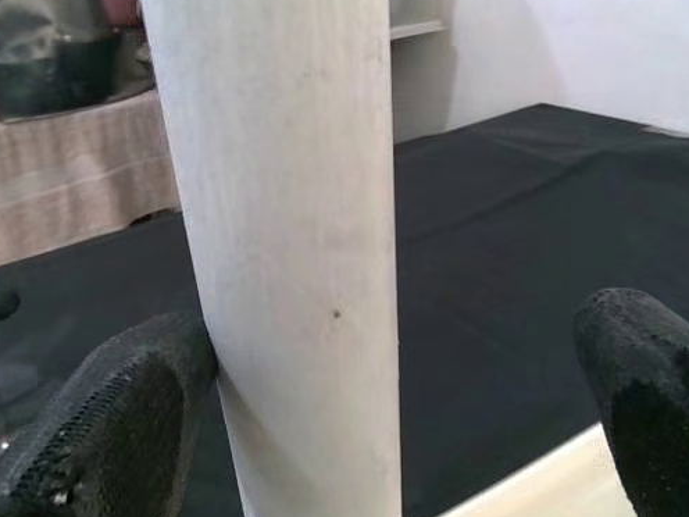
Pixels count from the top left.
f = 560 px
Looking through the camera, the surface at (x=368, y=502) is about 9.8 cm away.
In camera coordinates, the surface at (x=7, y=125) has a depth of 80.2 cm.
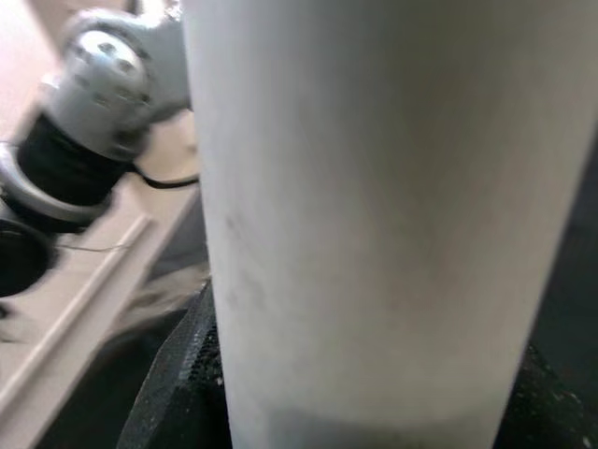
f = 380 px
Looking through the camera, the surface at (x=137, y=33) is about 18.2 cm away.
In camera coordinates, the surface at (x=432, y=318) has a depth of 5.0 cm.
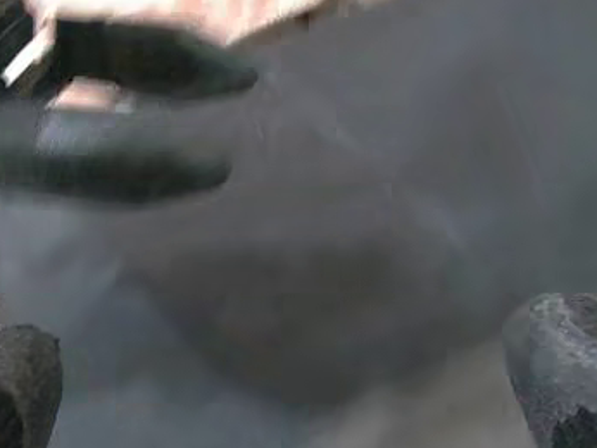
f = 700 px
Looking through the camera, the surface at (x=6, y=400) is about 7.3 cm away.
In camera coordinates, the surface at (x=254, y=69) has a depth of 24.2 cm.
